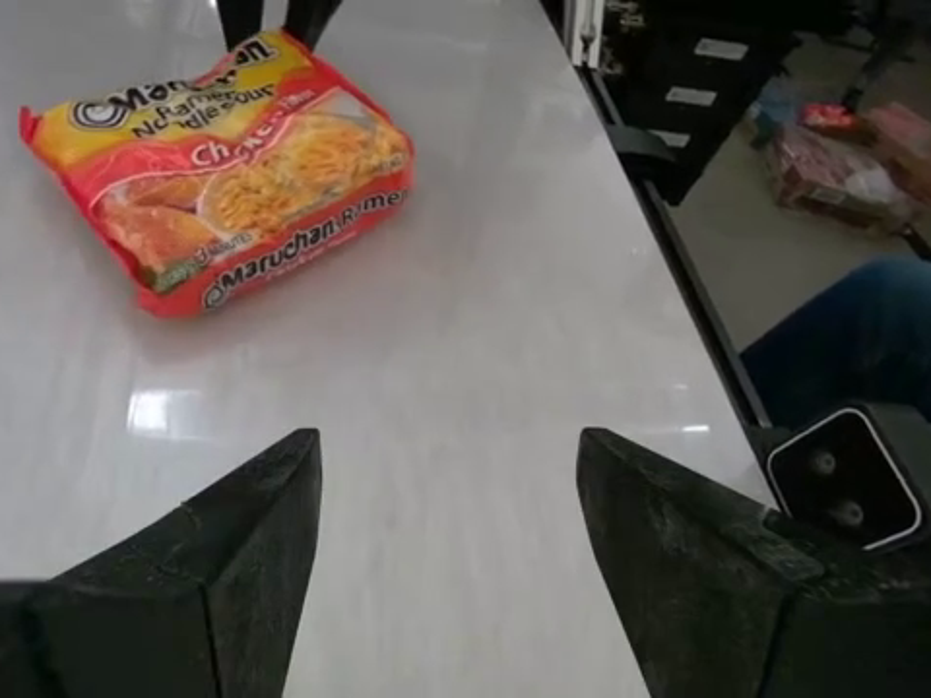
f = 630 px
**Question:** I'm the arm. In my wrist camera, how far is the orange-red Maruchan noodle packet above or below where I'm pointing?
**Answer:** Up 4.1 centimeters.

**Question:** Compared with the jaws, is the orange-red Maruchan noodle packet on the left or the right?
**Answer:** Left.

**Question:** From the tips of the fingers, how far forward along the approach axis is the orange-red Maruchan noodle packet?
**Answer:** About 14.8 centimeters.

